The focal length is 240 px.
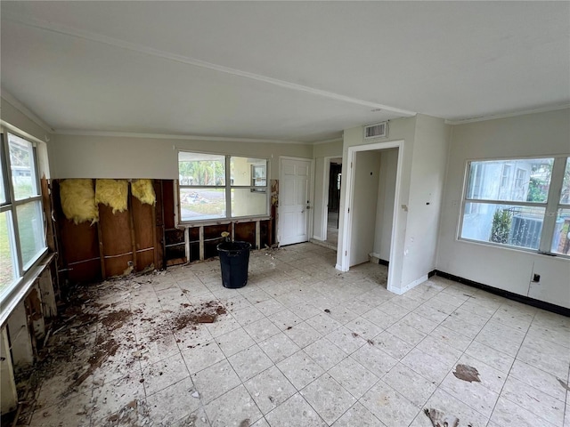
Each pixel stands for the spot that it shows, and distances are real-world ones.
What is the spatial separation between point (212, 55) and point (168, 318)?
275 cm

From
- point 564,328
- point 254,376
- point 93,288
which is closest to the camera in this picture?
point 254,376

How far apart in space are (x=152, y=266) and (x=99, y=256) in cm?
78

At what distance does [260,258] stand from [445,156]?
3731 millimetres

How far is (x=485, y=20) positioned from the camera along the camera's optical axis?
4.01 feet

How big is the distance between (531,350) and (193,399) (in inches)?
126

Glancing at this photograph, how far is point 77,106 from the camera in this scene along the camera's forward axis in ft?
8.18

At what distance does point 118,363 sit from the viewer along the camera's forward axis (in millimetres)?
2133

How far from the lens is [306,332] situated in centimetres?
258

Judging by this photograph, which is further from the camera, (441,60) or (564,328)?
(564,328)

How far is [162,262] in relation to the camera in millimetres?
4250

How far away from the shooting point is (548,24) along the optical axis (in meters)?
1.26

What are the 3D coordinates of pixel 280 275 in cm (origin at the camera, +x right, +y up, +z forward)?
(-8, -106, 408)

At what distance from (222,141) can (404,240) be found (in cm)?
376

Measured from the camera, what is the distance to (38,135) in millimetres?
2951

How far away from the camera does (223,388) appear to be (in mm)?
1896

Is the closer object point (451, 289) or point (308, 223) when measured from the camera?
point (451, 289)

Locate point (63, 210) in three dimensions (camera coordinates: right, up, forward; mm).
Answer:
(-3166, 45, 3398)

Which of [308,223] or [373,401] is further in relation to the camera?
[308,223]

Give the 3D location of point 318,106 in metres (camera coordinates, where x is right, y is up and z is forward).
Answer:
(0.37, 1.20, 2.66)

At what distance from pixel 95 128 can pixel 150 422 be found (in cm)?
382

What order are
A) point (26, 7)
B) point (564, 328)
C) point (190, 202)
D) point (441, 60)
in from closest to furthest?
point (26, 7) < point (441, 60) < point (564, 328) < point (190, 202)

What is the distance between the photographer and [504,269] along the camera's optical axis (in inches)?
132
